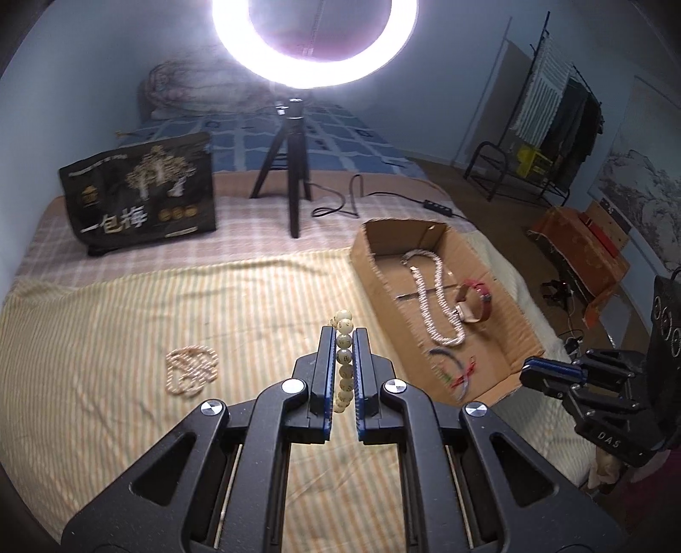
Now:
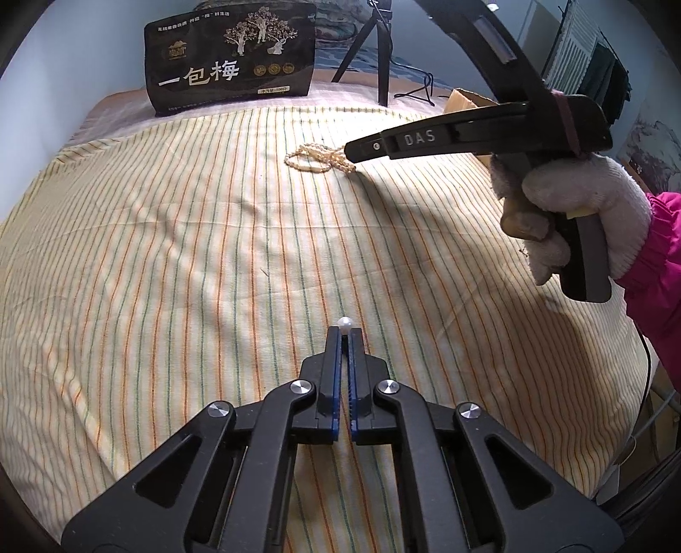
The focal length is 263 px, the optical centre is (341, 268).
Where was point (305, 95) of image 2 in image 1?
[214, 230]
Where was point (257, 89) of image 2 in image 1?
[165, 234]
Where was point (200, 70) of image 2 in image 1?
[113, 218]
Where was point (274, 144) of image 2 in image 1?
[166, 333]
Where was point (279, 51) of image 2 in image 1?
[180, 192]
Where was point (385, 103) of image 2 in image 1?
[296, 233]
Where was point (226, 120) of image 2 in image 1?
[135, 287]
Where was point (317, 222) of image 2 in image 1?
hidden
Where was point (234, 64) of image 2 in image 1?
[141, 210]
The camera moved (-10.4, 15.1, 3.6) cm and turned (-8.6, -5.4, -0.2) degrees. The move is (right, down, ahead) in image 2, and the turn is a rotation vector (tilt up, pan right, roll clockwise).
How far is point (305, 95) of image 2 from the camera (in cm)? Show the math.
Same point in image 1: (214, 230)
Lens distortion: too large to triangulate
Estimated depth ≈ 33.0 cm
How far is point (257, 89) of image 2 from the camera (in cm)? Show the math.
Same point in image 1: (165, 234)
Lens distortion: too large to triangulate
Estimated depth ≈ 29.1 cm
